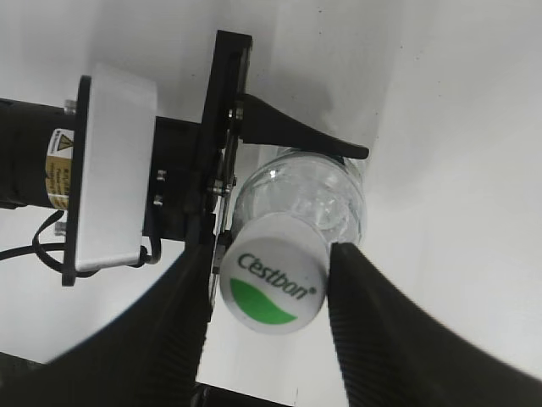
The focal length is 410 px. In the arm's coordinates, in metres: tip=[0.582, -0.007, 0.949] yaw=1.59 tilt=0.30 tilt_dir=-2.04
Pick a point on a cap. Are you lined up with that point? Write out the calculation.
Cap: pixel (273, 285)
Going straight down, the gripper lands at: (269, 275)
Error right in the picture ~ 0.003 m
Error up in the picture ~ 0.002 m
Picture right, in the arm's axes = (cos(yaw), sin(yaw)) = (cos(1.59), sin(1.59)) = (-0.019, 1.000)
Picture up, in the arm's axes = (-sin(yaw), cos(yaw)) = (-1.000, -0.019)
Move = error right * picture right + error up * picture up = 0.003 * (-0.019, 1.000) + 0.002 * (-1.000, -0.019) = (-0.002, 0.003) m
Goal = tip + move = (0.582, -0.007) + (-0.002, 0.003) = (0.580, -0.004) m
Distance to move = sqrt((-0.002)**2 + 0.003**2) = 0.004 m
Lined up (within 0.02 m)? 0.004 < 0.02, so yes
